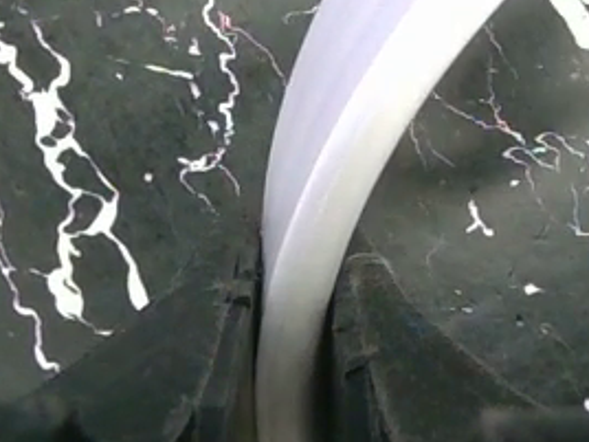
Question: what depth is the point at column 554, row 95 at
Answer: 344 mm

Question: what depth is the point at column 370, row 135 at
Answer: 95 mm

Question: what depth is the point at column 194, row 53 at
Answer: 344 mm

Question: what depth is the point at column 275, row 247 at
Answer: 108 mm

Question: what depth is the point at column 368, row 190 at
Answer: 100 mm

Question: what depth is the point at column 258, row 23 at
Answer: 339 mm

